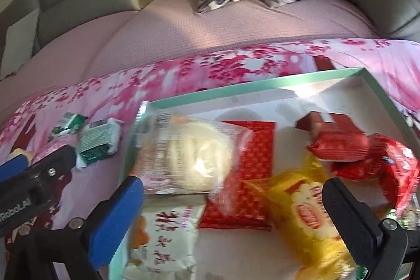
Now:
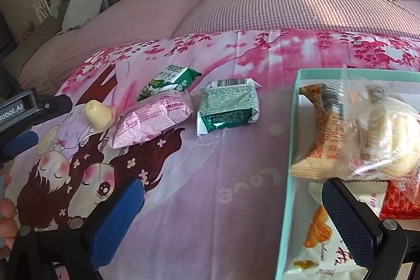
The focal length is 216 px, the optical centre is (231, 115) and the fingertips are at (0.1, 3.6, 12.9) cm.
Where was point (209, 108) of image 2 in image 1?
[81, 147]
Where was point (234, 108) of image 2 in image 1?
[95, 145]
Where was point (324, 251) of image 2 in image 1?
[145, 252]
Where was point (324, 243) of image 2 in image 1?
[144, 246]
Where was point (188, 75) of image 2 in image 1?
[78, 119]
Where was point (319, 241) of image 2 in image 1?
[140, 244]
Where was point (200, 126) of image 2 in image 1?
[79, 161]
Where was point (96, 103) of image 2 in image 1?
[20, 151]
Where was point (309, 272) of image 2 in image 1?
[141, 269]
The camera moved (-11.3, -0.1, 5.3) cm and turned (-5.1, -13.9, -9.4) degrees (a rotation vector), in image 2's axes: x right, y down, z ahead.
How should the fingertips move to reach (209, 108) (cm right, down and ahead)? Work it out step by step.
Same point in image 1: (81, 147)
Lens distortion: too large to triangulate
Depth by eye: about 21.7 cm
Right of the camera = (x - centre x) * depth / focal length = (209 - 231) * 21.7 / 216 = -2.2 cm
Down from the camera = (y - centre y) * depth / focal length = (108 - 115) * 21.7 / 216 = -0.7 cm
From the fingertips = (right, down, depth) - fingertips = (-2.2, -0.7, 21.7) - (0.1, 3.6, 12.9) = (-2.3, -4.3, 8.8) cm
Between the fingers? no
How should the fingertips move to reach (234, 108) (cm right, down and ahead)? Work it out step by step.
Same point in image 1: (95, 145)
Lens distortion: too large to triangulate
Depth by eye: about 21.0 cm
Right of the camera = (x - centre x) * depth / focal length = (234 - 231) * 21.0 / 216 = 0.3 cm
Down from the camera = (y - centre y) * depth / focal length = (108 - 115) * 21.0 / 216 = -0.7 cm
From the fingertips = (right, down, depth) - fingertips = (0.3, -0.7, 21.0) - (0.1, 3.6, 12.9) = (0.2, -4.3, 8.1) cm
Between the fingers? no
